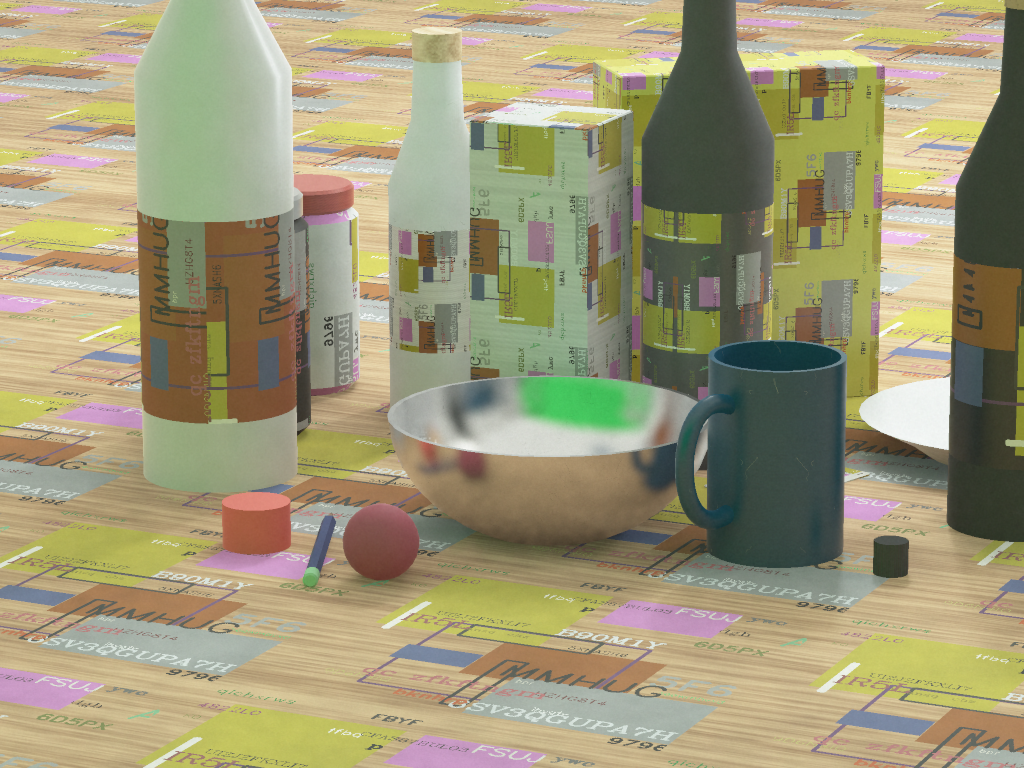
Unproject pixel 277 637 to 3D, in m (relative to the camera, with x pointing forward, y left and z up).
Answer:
(1.928, 0.116, -0.126)

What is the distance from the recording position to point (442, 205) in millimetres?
2319

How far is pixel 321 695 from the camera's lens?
6.038 ft

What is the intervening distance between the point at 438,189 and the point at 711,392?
1.083 ft

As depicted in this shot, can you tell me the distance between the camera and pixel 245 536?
206.6 cm

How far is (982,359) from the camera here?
2075 mm

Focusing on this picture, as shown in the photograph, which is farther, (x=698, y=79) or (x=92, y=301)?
(x=92, y=301)

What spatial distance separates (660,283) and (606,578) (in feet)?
0.83

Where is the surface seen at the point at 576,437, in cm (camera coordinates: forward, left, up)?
(218.5, -3.6, -3.0)

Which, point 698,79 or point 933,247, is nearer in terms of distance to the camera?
point 698,79

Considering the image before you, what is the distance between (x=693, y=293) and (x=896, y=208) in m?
0.79

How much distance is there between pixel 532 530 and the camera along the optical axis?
6.745 feet

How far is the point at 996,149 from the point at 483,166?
0.30 m

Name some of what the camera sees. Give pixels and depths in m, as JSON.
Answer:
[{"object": "cap", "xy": [890, 556], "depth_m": 2.023}, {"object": "ball", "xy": [381, 542], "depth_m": 2.000}]

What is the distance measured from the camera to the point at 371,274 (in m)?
2.74

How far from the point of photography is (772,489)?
203.3 centimetres

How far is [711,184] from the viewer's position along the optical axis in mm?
2192

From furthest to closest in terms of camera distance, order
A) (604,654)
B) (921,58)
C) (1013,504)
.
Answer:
(921,58) → (1013,504) → (604,654)
